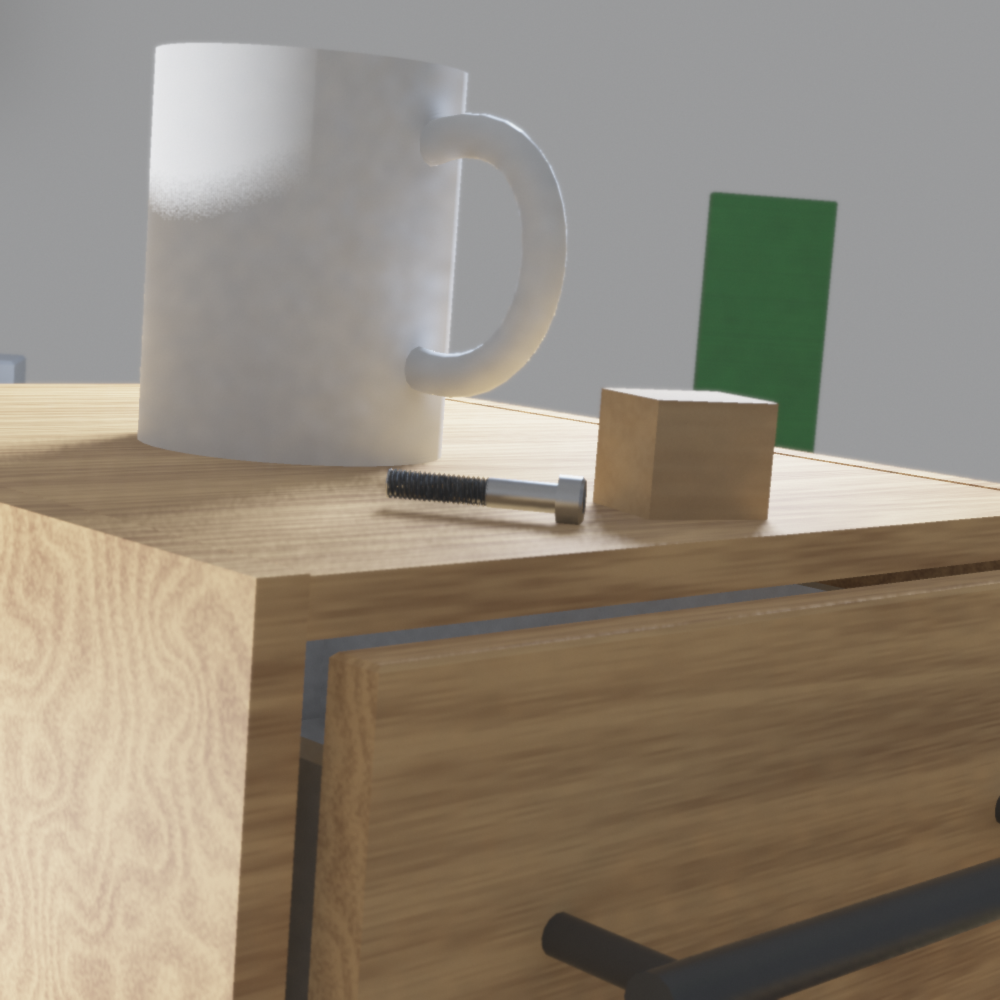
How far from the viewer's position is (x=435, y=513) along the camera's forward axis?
0.365 meters

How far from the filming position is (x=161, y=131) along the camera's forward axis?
0.432 meters

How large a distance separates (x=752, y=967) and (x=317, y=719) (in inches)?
14.17

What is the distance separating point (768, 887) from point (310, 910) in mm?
102

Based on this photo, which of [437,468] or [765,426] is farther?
[437,468]

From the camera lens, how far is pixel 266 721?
288 mm

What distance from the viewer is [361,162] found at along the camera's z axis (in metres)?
0.418

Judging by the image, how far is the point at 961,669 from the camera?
15.82 inches

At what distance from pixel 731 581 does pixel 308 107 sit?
142 millimetres

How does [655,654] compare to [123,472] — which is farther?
[123,472]

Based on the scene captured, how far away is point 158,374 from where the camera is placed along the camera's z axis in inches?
17.14

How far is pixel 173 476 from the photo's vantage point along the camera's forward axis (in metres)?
0.390

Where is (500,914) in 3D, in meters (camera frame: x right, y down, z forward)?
(0.000, 0.068, 0.313)

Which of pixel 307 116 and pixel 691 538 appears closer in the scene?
pixel 691 538

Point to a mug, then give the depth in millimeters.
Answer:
(323,254), 419 millimeters

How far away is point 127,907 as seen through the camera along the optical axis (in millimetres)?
311

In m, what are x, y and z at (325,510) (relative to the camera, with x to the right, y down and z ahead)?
(-0.033, 0.002, 0.359)

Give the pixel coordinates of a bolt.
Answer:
[494,492]

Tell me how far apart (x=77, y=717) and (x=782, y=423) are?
3.585 metres
